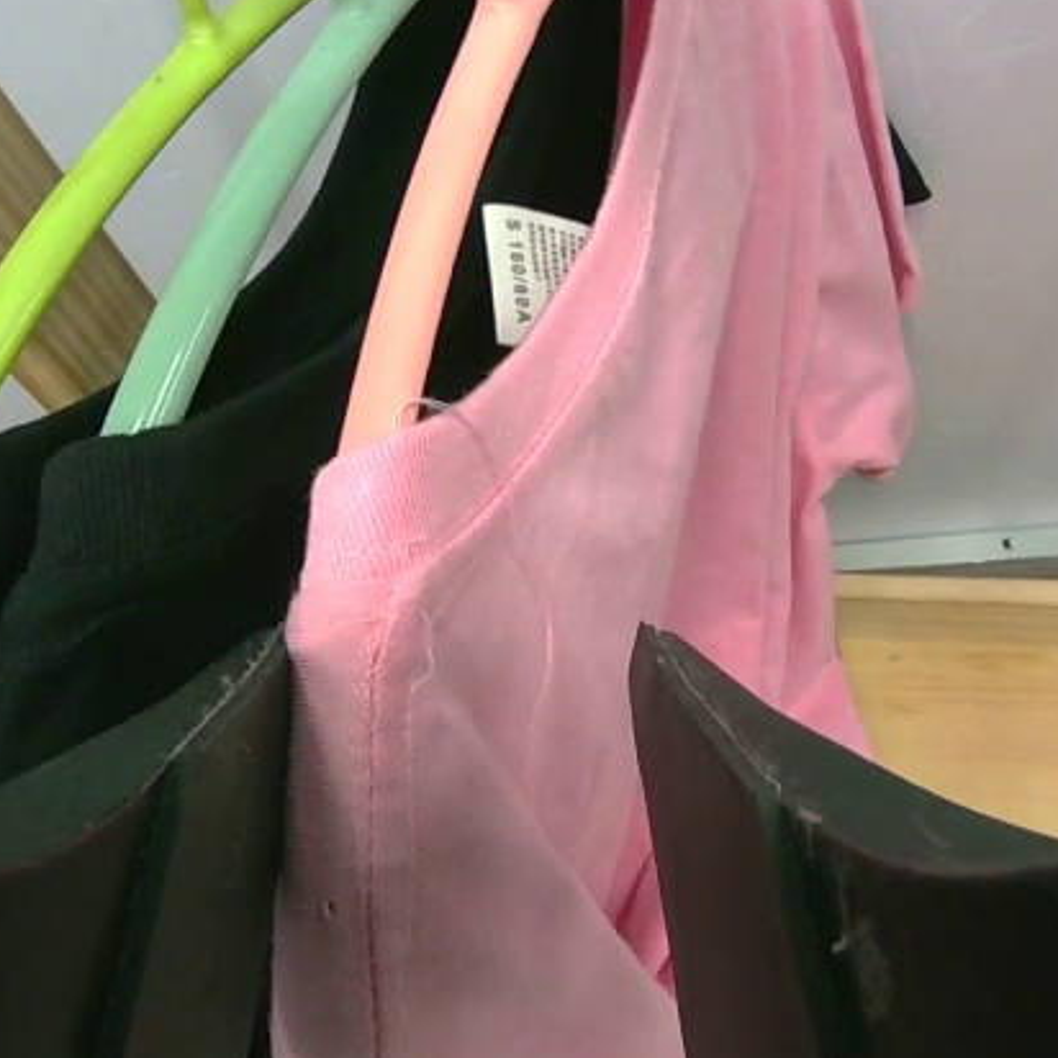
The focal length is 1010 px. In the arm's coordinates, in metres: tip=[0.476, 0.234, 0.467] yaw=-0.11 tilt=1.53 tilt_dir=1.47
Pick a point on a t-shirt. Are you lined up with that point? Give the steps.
T-shirt: at (460, 594)
Where the gripper would land if lowered straight down: (464, 651)
Gap right in the picture ~ 0.003 m
Gap up in the picture ~ 0.001 m
Picture right, in the arm's axes = (cos(yaw), sin(yaw)) = (cos(-0.11), sin(-0.11)) = (0.994, -0.110)
Picture up, in the arm's axes = (-sin(yaw), cos(yaw)) = (0.110, 0.994)
Move = gap right * picture right + gap up * picture up = 0.003 * (0.994, -0.110) + 0.001 * (0.110, 0.994) = (0.003, 0.001) m
Target = tip + move = (0.476, 0.234) + (0.003, 0.001) = (0.479, 0.235) m
Distance to move = sqrt(0.003**2 + 0.001**2) = 0.003 m
Lined up (within 0.02 m)? 0.003 < 0.02, so yes
